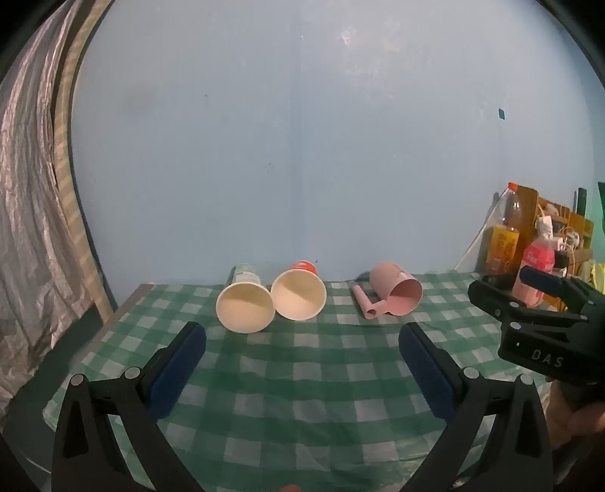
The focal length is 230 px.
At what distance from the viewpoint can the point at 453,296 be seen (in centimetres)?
42.9

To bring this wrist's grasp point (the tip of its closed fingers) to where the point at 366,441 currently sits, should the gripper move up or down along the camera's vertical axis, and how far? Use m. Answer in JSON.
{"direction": "down", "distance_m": 0.154}

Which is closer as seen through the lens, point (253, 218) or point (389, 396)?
point (389, 396)

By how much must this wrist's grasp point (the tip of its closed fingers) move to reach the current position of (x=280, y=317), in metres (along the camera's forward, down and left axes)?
(0.250, 0.070, 0.034)

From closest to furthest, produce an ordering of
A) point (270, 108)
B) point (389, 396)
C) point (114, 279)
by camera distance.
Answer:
1. point (389, 396)
2. point (270, 108)
3. point (114, 279)

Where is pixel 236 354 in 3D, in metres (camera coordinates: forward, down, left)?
(0.292, 0.138, 0.090)

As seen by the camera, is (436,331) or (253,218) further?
(253,218)

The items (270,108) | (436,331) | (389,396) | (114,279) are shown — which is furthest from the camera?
(114,279)

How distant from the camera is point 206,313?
0.380 meters

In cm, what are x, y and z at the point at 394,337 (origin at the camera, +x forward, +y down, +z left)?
(32.9, 13.0, -14.8)

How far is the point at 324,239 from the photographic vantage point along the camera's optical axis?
1.541 feet

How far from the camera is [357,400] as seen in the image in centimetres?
22.4

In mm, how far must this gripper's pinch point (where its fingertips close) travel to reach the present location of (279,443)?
158

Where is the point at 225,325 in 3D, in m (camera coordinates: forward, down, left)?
(0.327, 0.106, 0.114)

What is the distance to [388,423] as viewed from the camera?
0.189m

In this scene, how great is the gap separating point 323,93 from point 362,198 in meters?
0.225

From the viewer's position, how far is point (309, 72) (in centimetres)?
34.5

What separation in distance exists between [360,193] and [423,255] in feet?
0.746

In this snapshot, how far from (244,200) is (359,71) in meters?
0.356

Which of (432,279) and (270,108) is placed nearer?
(270,108)

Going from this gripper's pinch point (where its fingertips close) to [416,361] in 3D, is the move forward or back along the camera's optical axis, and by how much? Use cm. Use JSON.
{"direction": "back", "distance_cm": 4.8}

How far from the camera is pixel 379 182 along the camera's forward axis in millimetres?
436

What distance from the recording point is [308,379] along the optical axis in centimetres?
25.8

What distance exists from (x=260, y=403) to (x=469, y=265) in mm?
621

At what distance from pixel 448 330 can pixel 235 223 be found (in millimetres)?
444

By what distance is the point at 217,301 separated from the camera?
314 mm

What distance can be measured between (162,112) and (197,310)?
1.320 feet
